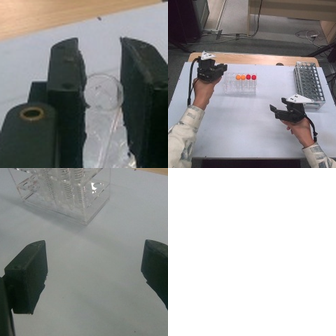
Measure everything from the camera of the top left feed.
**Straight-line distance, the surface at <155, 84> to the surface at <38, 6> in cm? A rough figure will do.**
Close to 35 centimeters.

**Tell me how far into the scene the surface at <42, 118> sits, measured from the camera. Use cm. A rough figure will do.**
Close to 7 centimeters.

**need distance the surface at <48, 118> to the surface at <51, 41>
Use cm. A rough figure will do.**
It's about 28 centimeters.

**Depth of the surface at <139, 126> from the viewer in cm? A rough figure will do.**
It's 9 centimeters away.

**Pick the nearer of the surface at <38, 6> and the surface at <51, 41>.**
Closer: the surface at <51, 41>

